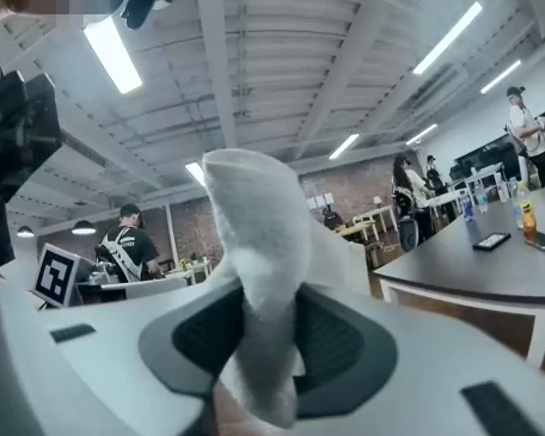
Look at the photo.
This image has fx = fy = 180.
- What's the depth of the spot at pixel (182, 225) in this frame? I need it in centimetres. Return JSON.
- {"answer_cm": 445.1}
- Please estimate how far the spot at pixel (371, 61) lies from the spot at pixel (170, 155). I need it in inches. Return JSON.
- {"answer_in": 159.8}
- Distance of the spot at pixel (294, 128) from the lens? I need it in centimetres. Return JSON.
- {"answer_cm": 356.5}
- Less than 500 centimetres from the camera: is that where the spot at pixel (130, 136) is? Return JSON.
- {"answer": true}
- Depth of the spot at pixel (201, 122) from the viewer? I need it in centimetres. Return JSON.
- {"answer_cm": 253.7}
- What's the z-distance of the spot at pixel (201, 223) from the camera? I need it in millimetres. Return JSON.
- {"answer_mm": 4481}
